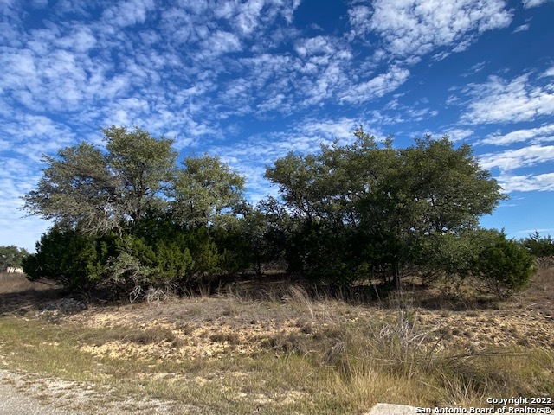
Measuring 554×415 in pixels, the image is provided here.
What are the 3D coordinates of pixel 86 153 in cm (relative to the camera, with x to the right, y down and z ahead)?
(-913, -260, 1744)

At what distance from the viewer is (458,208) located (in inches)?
565

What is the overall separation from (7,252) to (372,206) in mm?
59156

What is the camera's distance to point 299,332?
1063cm

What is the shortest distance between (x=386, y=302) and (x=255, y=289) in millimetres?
6935

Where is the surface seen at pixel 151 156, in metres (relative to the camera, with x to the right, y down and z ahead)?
(-5.90, -2.37, 17.02)

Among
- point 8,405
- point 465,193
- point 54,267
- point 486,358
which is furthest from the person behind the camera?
point 54,267

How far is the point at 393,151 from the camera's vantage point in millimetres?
17172

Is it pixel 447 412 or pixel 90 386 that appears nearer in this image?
pixel 447 412

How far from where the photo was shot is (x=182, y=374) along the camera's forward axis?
7.84m

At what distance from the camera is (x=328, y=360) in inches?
302

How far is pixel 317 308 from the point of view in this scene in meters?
12.2

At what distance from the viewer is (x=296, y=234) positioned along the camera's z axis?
19141 mm

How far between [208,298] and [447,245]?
10.7 m

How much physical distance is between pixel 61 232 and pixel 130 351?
12.6 m

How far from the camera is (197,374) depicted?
7.73 m

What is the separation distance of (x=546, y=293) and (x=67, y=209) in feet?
65.8

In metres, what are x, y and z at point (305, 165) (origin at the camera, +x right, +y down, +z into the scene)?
(1.47, -2.20, 19.00)

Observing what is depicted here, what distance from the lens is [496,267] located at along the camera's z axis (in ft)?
43.4

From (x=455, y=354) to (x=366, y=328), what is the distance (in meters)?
1.99

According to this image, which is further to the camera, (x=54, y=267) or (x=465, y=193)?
(x=54, y=267)

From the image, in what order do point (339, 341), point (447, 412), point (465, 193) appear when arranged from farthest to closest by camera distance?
point (465, 193)
point (339, 341)
point (447, 412)

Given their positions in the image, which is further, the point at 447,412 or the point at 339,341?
the point at 339,341
